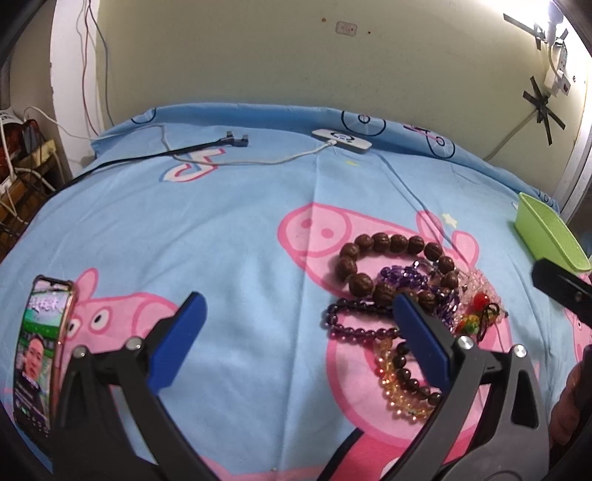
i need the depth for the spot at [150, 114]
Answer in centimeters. 35.7 centimeters
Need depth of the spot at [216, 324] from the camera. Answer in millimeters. 127 millimeters
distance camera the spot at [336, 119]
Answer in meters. 0.358 meters
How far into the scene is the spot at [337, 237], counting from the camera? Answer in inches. 7.6 inches
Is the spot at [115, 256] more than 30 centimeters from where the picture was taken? no
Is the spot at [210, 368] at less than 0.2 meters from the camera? yes
